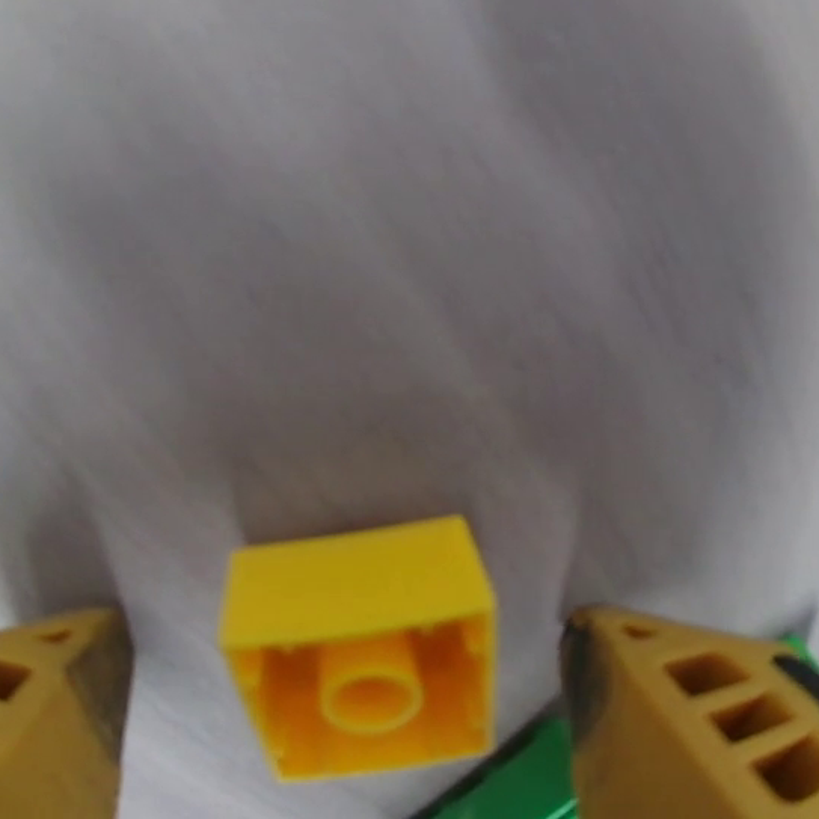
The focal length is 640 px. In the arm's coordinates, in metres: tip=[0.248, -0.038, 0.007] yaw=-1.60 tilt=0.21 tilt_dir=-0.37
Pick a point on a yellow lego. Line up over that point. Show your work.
Yellow lego: pixel (359, 587)
Going straight down, the gripper lands at: (348, 650)
Gap right in the image ≈ 0.000 m
Gap up in the image ≈ 0.022 m
Image right, in the arm's axes = (cos(yaw), sin(yaw)) = (cos(-1.60), sin(-1.60)) = (-0.029, -1.000)
Image up, in the arm's axes = (-sin(yaw), cos(yaw)) = (1.000, -0.029)
Move = gap right * image right + gap up * image up = 0.000 * (-0.029, -1.000) + 0.022 * (1.000, -0.029) = (0.022, -0.001) m
New position = tip + move = (0.248, -0.038) + (0.022, -0.001) = (0.270, -0.039) m
Length of the move = sqrt(0.022^2 + (-0.001)^2) = 0.022 m
Lined up to begin with (within 0.02 m)? 0.022 >= 0.02, so no
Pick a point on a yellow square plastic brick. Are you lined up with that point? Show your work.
Yellow square plastic brick: pixel (359, 641)
Going straight down, the gripper lands at: (348, 650)
Gap right in the image ≈ 0.000 m
Gap up in the image ≈ 0.017 m
Image right, in the arm's axes = (cos(yaw), sin(yaw)) = (cos(-1.60), sin(-1.60)) = (-0.029, -1.000)
Image up, in the arm's axes = (-sin(yaw), cos(yaw)) = (1.000, -0.029)
Move = gap right * image right + gap up * image up = 0.000 * (-0.029, -1.000) + 0.017 * (1.000, -0.029) = (0.017, 0.000) m
New position = tip + move = (0.248, -0.038) + (0.017, 0.000) = (0.265, -0.038) m
Length of the move = sqrt(0.017^2 + 0.000^2) = 0.017 m
Lined up (within 0.02 m)? 0.017 < 0.02, so yes
